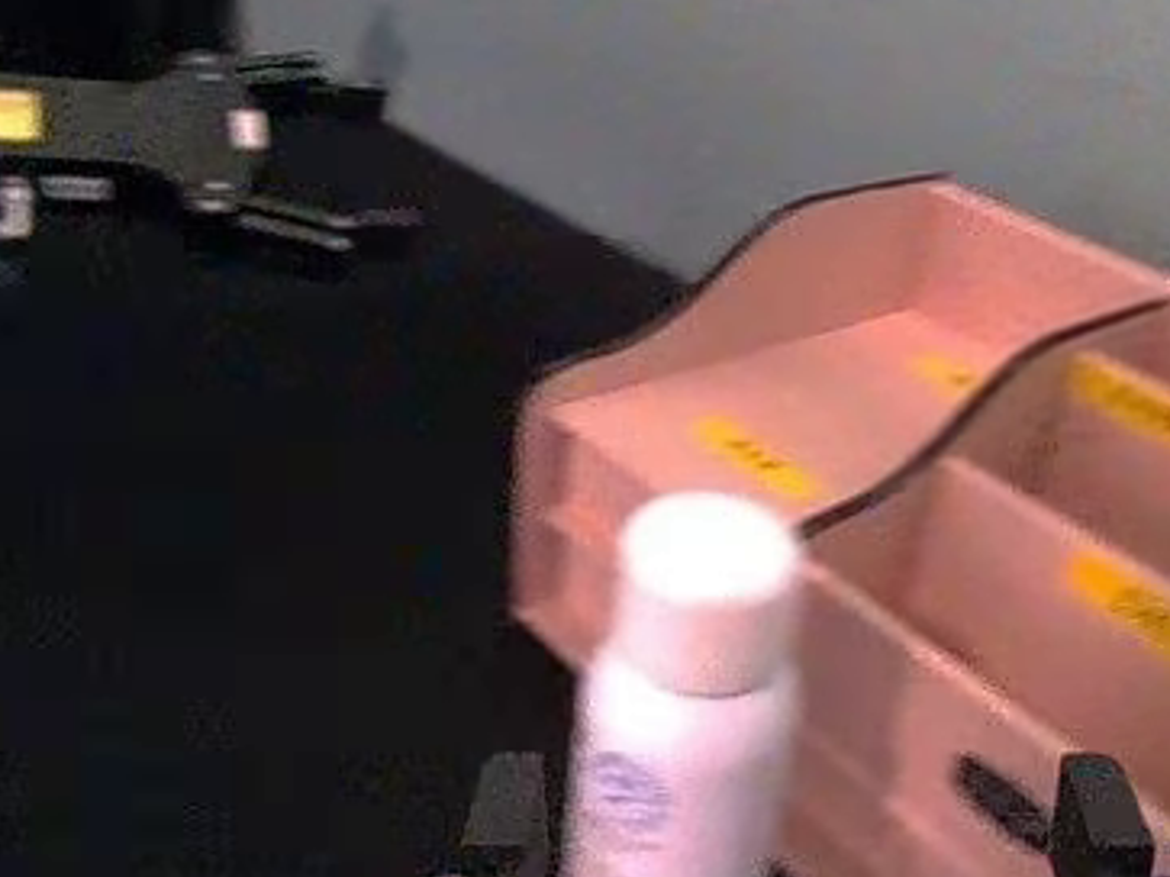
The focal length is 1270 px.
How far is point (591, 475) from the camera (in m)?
0.402
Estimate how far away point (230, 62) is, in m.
0.472
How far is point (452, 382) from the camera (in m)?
0.588
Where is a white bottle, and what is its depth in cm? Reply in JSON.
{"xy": [691, 694], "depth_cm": 23.9}
